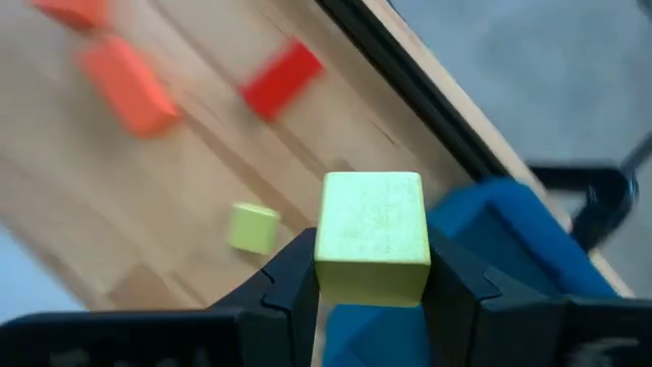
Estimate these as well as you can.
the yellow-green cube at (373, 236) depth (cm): 8.3
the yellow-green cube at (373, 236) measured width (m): 0.029
